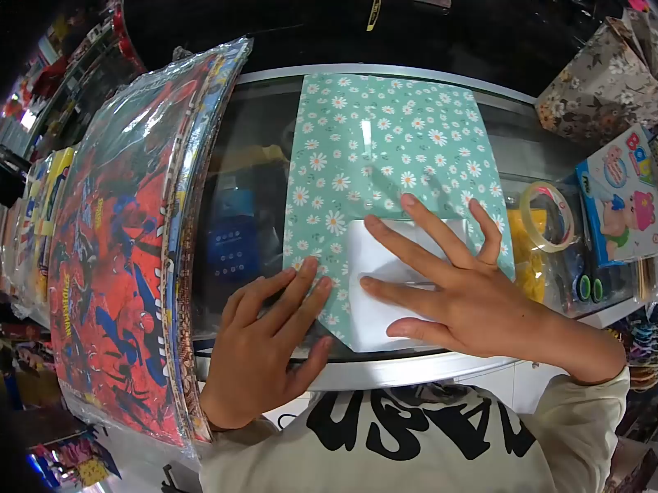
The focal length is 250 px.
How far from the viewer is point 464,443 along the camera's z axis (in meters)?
0.147

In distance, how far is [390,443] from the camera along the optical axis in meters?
0.165

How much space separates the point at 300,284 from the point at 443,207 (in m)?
0.152

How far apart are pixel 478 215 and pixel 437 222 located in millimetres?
37

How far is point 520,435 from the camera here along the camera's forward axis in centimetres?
13.8

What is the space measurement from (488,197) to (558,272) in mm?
332

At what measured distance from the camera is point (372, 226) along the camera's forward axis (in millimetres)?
186

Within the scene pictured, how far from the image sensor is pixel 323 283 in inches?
8.40

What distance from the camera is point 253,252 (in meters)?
0.359

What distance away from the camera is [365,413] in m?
0.202

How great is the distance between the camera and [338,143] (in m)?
0.245

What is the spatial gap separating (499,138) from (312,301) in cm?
89.3

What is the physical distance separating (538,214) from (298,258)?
46.6cm

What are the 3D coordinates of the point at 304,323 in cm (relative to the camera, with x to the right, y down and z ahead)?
(-2.1, 6.1, 19.5)

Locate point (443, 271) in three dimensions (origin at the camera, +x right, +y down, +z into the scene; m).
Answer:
(0.079, 0.018, 0.163)

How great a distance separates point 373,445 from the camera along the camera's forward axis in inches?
6.57

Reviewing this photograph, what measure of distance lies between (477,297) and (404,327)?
5.7 cm

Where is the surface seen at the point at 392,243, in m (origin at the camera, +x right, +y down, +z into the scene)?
(0.046, -0.002, 0.179)
